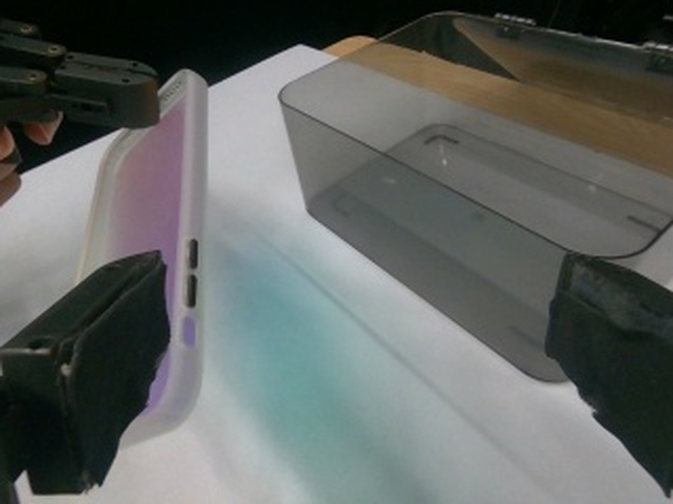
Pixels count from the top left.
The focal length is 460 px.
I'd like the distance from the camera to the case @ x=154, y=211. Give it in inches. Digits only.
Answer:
7.0
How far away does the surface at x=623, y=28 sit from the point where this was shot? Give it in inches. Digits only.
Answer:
63.5
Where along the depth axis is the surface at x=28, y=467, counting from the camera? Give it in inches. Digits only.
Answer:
2.4
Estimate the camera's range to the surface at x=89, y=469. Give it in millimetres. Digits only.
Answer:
62
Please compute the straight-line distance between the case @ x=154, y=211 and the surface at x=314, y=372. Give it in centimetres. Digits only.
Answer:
13.4
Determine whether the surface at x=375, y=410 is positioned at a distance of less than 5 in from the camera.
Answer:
no
